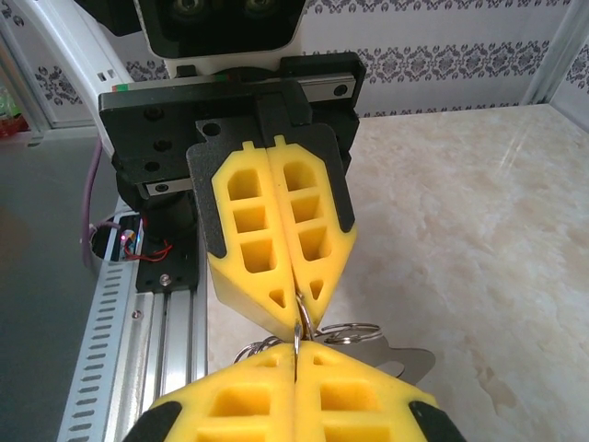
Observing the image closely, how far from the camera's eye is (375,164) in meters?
0.60

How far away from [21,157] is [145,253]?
342 millimetres

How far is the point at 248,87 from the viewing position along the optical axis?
0.13 m

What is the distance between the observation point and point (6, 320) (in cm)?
39.1

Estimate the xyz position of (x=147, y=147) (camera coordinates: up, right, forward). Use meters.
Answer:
(0.029, -0.054, 0.134)

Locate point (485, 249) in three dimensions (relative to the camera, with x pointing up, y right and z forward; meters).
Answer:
(-0.032, 0.251, 0.473)

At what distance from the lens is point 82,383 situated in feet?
1.14

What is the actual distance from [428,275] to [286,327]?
14.62 inches

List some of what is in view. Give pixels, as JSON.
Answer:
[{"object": "flat metal tag", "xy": [411, 360]}]

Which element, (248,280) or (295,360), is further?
(248,280)

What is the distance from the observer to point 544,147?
2.100ft

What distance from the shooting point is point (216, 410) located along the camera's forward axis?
6.7 centimetres

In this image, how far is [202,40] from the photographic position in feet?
0.39

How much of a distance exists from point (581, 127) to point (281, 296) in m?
0.83

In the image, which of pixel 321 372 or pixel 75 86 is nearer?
pixel 321 372

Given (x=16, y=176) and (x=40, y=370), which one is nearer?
(x=40, y=370)

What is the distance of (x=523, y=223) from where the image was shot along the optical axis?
1.662 ft

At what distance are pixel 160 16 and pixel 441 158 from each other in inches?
23.03
